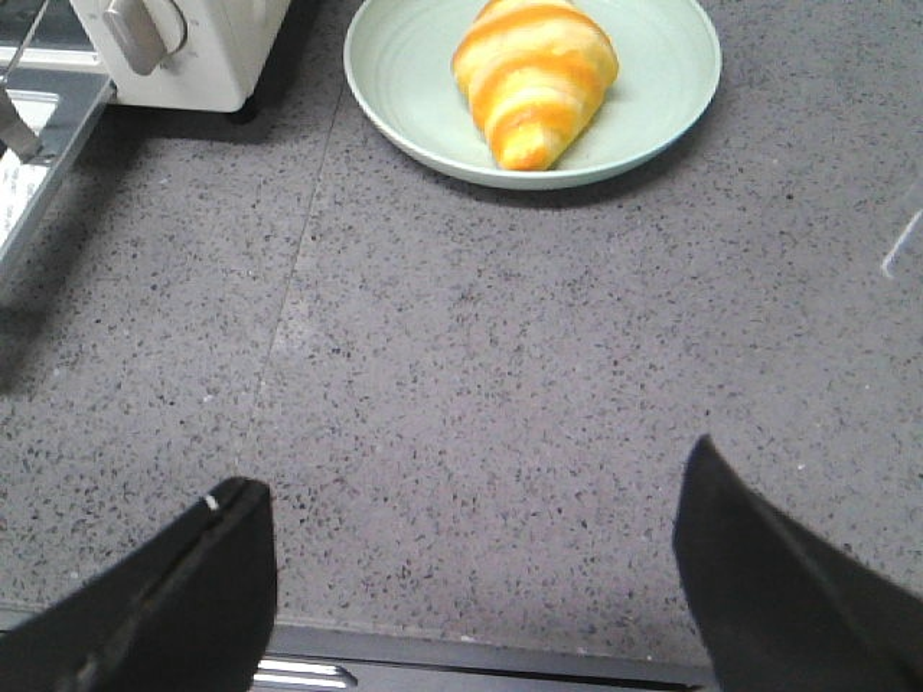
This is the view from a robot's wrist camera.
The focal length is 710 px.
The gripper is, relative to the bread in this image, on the left.
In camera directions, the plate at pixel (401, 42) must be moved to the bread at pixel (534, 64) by 0.068 metres right, 0.037 metres down and 0.067 metres back.
